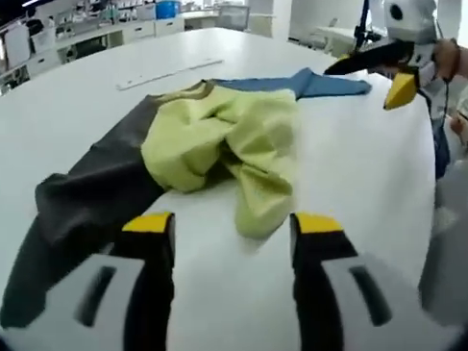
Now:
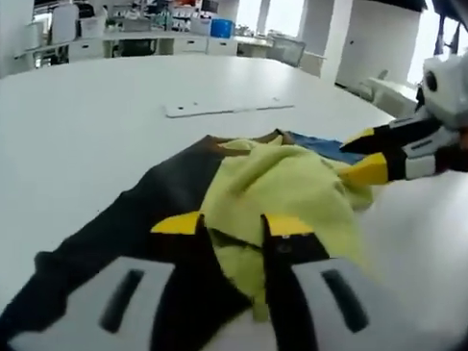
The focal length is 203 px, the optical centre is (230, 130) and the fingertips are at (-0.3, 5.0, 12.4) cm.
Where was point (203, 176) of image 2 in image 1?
[146, 121]
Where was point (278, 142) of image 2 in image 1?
[202, 88]
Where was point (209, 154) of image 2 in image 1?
[150, 106]
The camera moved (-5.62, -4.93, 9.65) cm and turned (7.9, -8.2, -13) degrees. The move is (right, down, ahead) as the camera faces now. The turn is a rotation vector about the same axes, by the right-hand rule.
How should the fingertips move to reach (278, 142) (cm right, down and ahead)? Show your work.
Same point in image 1: (202, 88)
Lens distortion: small
Corrected for the turn = (202, 88) rotated by (-7.9, 8.2, 13) degrees = (238, 115)
Parallax in x = 238 − 278 = -40 px
Pixels from centre = 238 − 230 = 8 px
Depth = (focal length × move right − pixels from centre × move ahead) ÷ parallax = (203 × (-5.62) − 8 × 9.65) ÷ (-40) = (-1140.86 − 77.2) ÷ (-40) = -1218.06 ÷ (-40) = 30.5 cm
Right of the camera = (x − centre x) × depth ÷ focal length = (278 − 230) × 30.5 ÷ 203 = 7.2 cm
Down from the camera = (y − centre y) × depth ÷ focal length = (142 − 130) × 30.5 ÷ 203 = 1.8 cm
From the fingertips = (right, down, depth) − fingertips = (7.2, 1.8, 30.5) − (-0.3, 5.0, 12.4) = (7.5, -3.2, 18.1) cm
Would closing now pinch that exact spot? no
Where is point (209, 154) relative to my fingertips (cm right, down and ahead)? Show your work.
Same point in image 1: (150, 106)
Lens distortion: too large to triangulate
Depth by eye ≈ 24.9 cm
Right of the camera = (x − centre x) × depth ÷ focal length = (209 − 230) × 24.9 ÷ 203 = -2.6 cm
Down from the camera = (y − centre y) × depth ÷ focal length = (154 − 130) × 24.9 ÷ 203 = 2.9 cm
From the fingertips = (right, down, depth) − fingertips = (-2.6, 2.9, 24.9) − (-0.3, 5.0, 12.4) = (-2.3, -2.1, 12.5) cm
Would closing now pinch that exact spot? no
